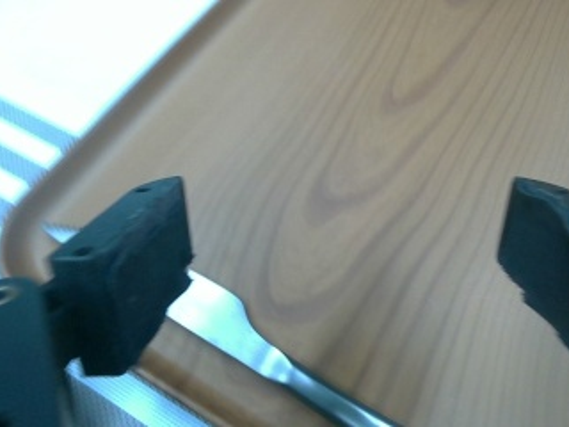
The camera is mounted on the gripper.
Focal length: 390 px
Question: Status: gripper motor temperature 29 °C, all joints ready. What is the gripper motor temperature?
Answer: 29 °C

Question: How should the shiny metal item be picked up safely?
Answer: Grip it by the handle and keep clear of the blade.

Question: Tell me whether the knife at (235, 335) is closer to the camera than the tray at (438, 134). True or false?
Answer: True

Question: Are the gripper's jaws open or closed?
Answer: The jaws are open, with a wide gap between them.

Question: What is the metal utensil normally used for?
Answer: It is normally used for cutting or spreading food.

